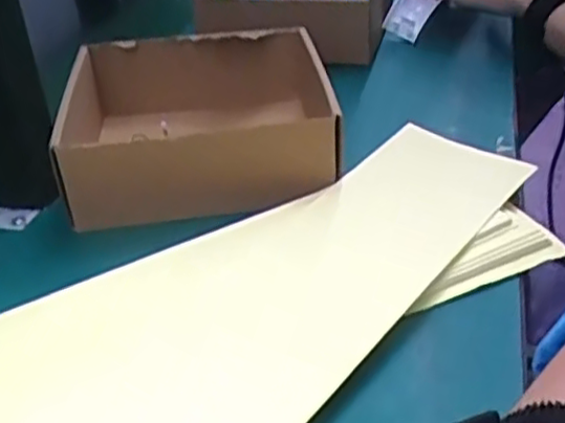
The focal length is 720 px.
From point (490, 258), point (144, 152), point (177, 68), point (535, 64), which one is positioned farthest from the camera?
point (535, 64)

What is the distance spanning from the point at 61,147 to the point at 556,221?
1.766 ft

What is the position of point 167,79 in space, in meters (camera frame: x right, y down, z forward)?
(-0.109, -0.126, 0.689)

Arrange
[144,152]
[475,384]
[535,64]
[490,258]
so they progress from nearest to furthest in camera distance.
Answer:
[475,384] → [490,258] → [144,152] → [535,64]

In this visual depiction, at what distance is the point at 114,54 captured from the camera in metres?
0.661

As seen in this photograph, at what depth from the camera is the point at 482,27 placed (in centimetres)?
79.7

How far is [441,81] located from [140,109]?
0.361m

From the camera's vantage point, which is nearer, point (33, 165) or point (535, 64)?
point (33, 165)

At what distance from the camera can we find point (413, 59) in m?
0.840

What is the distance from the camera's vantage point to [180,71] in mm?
682

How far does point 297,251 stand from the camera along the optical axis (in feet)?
1.684

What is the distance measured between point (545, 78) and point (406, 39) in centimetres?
16.2

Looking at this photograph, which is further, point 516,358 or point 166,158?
point 166,158

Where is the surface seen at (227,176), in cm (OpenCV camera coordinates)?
(-3.9, -2.5, 51.8)

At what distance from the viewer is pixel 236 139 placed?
19.55 inches

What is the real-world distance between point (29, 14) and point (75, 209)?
2.265m

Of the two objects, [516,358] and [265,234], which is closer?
[516,358]

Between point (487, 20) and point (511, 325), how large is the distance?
1.515 ft

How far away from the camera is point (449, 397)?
1.238 feet

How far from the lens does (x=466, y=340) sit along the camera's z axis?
16.04 inches

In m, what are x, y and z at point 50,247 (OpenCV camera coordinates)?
(-0.165, 0.026, 0.518)

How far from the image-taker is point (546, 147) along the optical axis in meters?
0.905

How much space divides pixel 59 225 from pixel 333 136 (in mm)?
212
